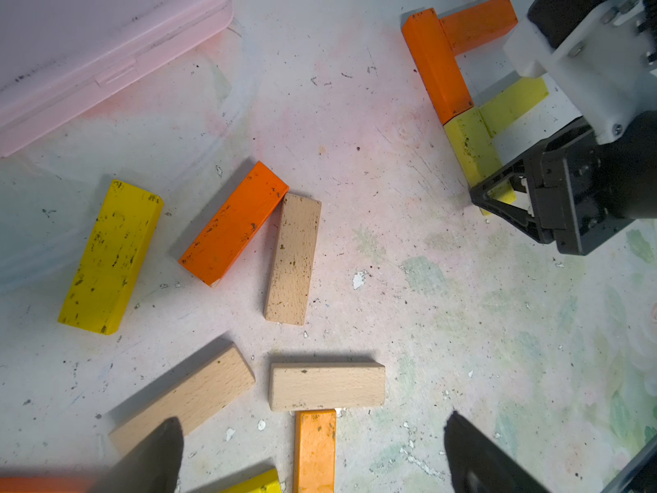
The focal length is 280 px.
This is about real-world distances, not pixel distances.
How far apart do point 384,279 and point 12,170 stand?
0.266 m

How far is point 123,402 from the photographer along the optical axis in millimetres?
171

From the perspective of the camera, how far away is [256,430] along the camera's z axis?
19.4 centimetres

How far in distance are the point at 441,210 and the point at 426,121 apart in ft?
0.254

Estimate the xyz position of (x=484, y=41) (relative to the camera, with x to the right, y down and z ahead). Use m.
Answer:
(0.148, -0.182, 0.284)

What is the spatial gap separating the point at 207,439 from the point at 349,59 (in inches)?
11.81

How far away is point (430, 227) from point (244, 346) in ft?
0.605

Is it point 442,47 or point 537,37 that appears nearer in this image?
point 537,37

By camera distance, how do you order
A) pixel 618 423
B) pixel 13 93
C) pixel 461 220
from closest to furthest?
pixel 13 93
pixel 461 220
pixel 618 423

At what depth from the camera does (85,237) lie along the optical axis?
6.85 inches

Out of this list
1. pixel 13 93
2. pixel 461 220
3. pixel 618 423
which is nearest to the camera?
pixel 13 93

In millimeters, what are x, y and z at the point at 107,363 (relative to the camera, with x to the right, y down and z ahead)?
(-146, 72, 171)

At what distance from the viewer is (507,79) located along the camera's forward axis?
299 mm

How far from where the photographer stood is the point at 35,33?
0.153 m

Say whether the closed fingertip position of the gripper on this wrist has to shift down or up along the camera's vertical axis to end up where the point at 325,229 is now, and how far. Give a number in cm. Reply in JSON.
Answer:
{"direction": "up", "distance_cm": 6.8}

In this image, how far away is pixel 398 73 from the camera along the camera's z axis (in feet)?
0.850

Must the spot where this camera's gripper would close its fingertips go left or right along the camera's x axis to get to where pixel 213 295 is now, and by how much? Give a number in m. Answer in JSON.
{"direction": "left", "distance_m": 0.078}

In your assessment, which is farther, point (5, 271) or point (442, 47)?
point (442, 47)

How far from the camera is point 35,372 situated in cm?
15.8

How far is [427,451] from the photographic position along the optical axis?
0.234 metres

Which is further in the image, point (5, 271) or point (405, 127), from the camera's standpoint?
point (405, 127)

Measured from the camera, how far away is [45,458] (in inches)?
6.11

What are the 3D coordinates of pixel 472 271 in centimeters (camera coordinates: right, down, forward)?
(13.4, 2.3, 26.5)

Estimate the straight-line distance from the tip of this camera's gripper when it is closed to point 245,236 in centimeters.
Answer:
12.9

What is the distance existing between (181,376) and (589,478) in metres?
0.415

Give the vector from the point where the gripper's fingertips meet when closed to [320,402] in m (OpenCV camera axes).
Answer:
(-0.001, 0.052, 0.106)

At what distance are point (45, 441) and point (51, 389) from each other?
0.030m
